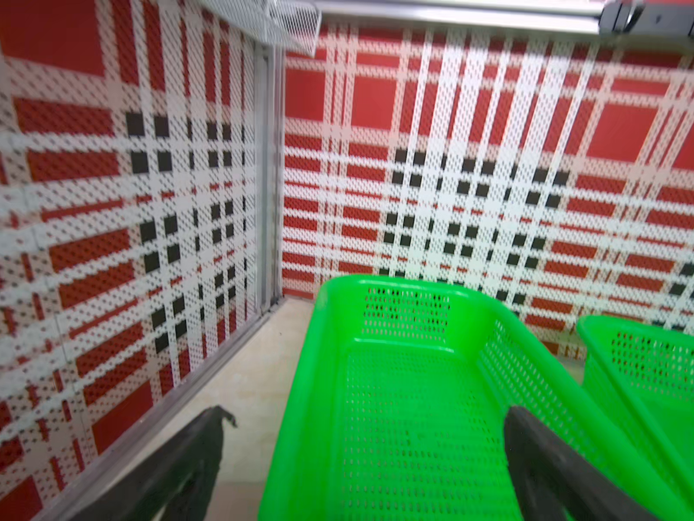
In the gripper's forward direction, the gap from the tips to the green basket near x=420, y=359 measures 26.2 centimeters.
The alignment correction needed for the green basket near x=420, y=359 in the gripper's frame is 8.6 centimeters to the right and 23.4 centimeters down.
